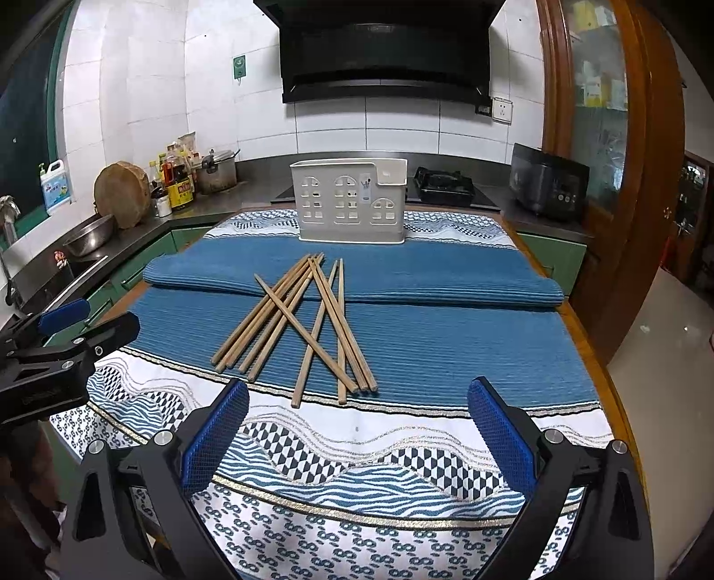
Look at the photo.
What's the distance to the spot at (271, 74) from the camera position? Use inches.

35.9 in

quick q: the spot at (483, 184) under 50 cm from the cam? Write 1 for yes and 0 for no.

0

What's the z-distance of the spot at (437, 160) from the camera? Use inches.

42.2 in

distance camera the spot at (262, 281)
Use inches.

14.2 in

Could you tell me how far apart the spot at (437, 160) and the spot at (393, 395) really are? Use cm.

115.5 cm

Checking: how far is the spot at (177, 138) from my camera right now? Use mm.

1025 mm

